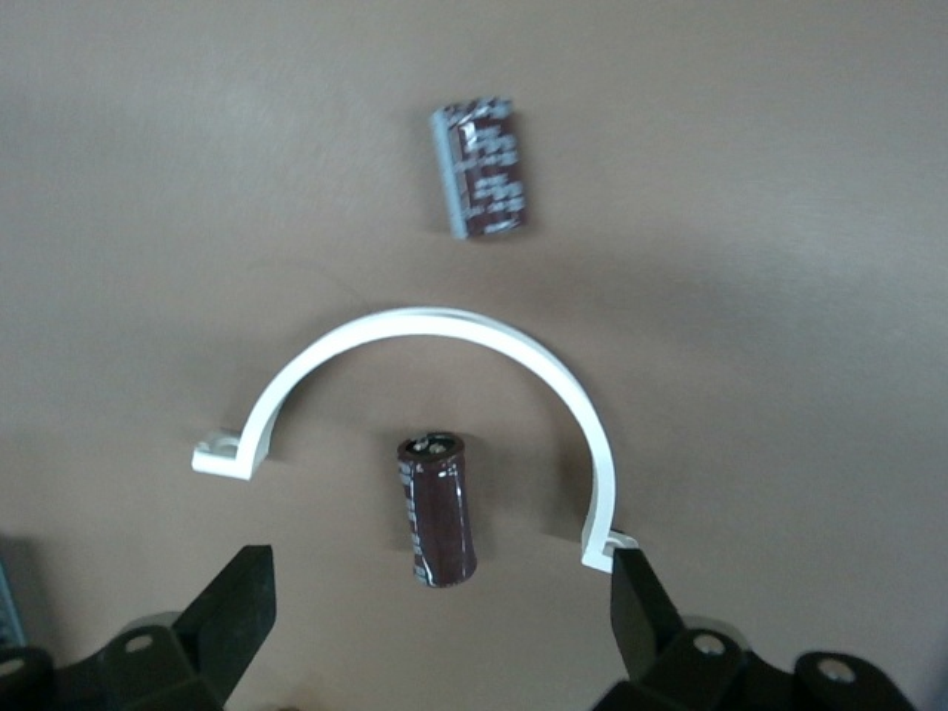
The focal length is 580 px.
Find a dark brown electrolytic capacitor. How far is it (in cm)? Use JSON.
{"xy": [439, 508], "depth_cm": 24.1}
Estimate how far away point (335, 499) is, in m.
0.27
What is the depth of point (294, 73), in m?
0.22
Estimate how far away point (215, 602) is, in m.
0.12
